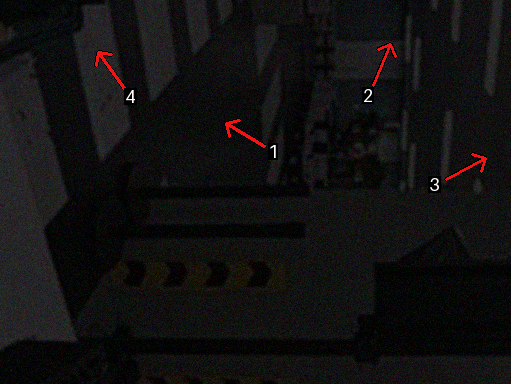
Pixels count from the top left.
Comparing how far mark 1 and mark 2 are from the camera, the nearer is mark 1.
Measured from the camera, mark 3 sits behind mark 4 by 394cm.
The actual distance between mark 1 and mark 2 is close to 966cm.
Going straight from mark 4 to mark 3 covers 517cm.
